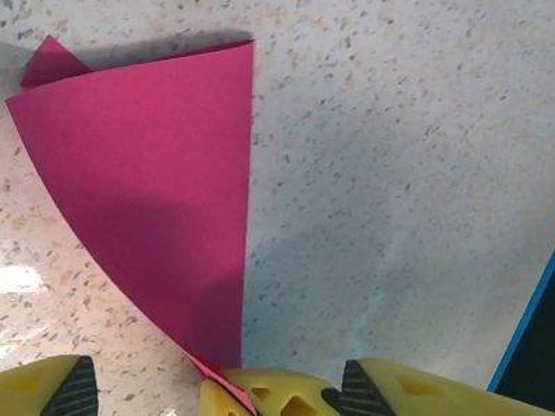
The distance between the lens and the paper at (157,185) is 16.9 cm.
The camera sees the spot at (512,280) at a depth of 54.4 cm.
The range from the camera to the spot at (246,6) is 17.1 cm.
From the look of it, the spot at (534,272) is 59.6 cm from the camera.
From the lens, the spot at (271,96) is about 19.6 cm away.
The vector from the spot at (534,272) to the spot at (246,6) has a length of 52.2 cm.
Relative to the camera, the spot at (152,130) sits at a depth of 15.9 cm.
